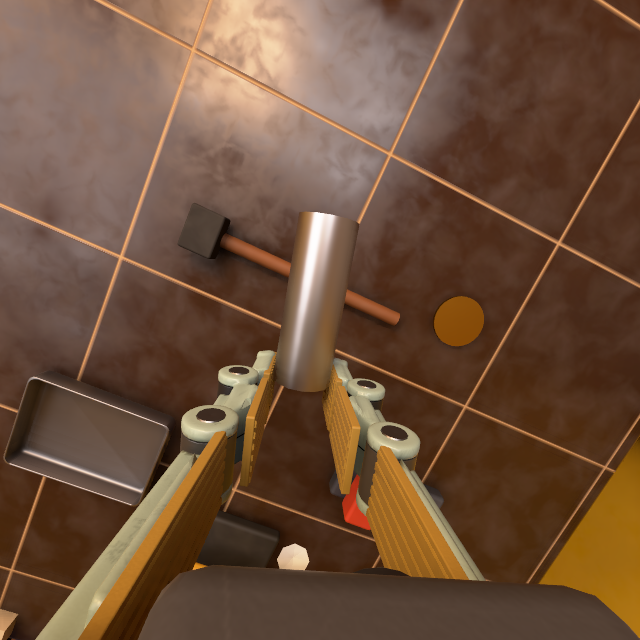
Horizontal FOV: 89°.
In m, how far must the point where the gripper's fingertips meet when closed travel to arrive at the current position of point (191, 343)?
0.28

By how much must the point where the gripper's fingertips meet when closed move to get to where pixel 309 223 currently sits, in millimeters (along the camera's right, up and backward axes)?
(7, 96, 25)

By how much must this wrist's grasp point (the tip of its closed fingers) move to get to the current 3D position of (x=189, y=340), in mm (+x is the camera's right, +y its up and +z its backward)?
(-159, 17, -224)

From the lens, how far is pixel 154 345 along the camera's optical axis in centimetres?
42.3

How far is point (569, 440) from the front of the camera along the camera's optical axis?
18.90 inches

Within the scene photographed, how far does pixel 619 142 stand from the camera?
40.2 centimetres

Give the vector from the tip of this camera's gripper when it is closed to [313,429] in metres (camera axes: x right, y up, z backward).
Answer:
(0.003, -0.111, -0.257)

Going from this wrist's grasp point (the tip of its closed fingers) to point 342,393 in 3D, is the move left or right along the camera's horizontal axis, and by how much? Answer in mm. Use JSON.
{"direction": "right", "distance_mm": 24}

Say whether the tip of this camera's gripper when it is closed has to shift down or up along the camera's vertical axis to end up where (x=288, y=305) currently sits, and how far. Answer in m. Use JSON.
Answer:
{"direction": "up", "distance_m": 0.052}

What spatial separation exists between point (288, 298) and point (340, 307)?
3.1cm

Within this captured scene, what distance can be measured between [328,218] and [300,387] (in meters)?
0.10

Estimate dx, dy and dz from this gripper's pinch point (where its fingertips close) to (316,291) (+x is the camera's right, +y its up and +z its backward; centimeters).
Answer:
(1.0, 6.0, 2.2)

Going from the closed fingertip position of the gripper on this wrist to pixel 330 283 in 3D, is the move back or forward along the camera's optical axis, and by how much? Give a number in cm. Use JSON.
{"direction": "back", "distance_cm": 2.2}

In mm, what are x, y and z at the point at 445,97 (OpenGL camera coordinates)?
(149, 263, -383)

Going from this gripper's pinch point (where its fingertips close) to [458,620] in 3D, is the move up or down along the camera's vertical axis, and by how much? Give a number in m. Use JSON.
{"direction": "up", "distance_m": 0.026}

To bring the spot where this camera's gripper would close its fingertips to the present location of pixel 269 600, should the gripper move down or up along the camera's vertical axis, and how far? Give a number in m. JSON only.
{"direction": "up", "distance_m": 0.027}

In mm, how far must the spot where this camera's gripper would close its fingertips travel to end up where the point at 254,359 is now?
245

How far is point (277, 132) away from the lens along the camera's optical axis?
38.1 cm

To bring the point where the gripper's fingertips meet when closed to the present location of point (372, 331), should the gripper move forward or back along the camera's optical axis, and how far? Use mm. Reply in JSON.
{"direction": "forward", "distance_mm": 233}

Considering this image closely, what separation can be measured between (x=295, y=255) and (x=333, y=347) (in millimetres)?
58
